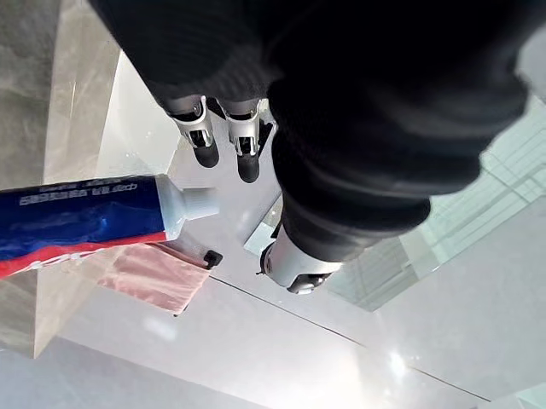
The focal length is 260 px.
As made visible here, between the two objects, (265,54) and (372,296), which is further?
(372,296)

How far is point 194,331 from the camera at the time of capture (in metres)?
1.167

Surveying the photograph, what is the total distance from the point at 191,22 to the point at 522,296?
140.7 centimetres

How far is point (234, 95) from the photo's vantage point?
0.085 m

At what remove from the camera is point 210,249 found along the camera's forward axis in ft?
2.945

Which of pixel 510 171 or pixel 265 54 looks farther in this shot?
pixel 510 171

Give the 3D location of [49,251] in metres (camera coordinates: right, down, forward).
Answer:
(-0.114, 0.019, 0.126)

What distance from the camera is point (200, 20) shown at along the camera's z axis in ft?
0.193

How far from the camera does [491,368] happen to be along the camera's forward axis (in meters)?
1.286

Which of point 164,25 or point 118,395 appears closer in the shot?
point 164,25

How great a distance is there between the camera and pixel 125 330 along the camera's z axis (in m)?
1.204

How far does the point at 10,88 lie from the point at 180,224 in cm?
13.6

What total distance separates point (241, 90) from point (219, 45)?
0.055 feet

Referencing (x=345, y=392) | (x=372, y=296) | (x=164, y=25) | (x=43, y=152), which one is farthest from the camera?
(x=345, y=392)

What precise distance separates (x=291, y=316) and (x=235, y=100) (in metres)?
1.089

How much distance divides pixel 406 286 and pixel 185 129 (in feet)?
3.445

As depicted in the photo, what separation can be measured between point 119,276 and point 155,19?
106.1 centimetres

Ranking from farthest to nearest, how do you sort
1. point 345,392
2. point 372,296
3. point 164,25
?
point 345,392
point 372,296
point 164,25

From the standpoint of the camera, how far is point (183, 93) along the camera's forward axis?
9.0cm

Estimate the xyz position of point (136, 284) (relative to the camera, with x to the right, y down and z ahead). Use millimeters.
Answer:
(-531, 263, 947)

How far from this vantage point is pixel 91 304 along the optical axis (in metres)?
1.110

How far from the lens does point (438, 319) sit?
3.570 feet

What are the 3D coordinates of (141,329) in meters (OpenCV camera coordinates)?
(-0.646, 0.539, 1.187)
